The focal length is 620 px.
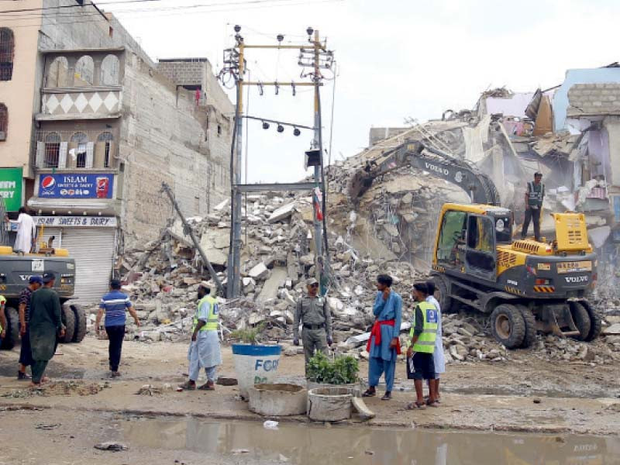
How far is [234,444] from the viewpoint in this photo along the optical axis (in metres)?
5.99

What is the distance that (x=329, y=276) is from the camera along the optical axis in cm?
1588

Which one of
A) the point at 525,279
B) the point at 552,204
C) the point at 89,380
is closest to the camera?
the point at 89,380

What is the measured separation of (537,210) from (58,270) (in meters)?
10.2

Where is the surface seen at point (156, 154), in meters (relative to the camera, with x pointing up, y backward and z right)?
(3.02, -23.91, -5.94)

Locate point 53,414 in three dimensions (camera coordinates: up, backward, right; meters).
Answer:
(-2.03, -6.88, -2.87)

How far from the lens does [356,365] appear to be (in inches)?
295

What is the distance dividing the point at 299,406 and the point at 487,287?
23.3 feet

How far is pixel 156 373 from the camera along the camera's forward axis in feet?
33.3

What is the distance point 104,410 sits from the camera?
7.14 m

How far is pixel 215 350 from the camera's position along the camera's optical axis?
821 cm

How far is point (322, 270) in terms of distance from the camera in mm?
15070

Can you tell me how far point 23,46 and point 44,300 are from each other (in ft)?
53.5

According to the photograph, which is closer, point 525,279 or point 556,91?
point 525,279

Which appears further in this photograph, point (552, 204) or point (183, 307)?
point (552, 204)

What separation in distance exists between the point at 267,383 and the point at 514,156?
17.3 metres

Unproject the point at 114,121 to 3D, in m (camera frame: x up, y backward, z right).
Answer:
(3.87, -21.44, -6.81)

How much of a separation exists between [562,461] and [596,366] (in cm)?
614

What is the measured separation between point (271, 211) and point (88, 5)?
11.7 metres

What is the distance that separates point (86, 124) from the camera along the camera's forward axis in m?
21.5

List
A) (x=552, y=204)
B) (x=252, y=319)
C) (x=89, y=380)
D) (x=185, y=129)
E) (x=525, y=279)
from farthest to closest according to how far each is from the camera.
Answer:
(x=185, y=129), (x=552, y=204), (x=252, y=319), (x=525, y=279), (x=89, y=380)

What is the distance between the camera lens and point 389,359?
7.84 m

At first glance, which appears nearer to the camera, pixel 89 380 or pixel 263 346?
pixel 263 346
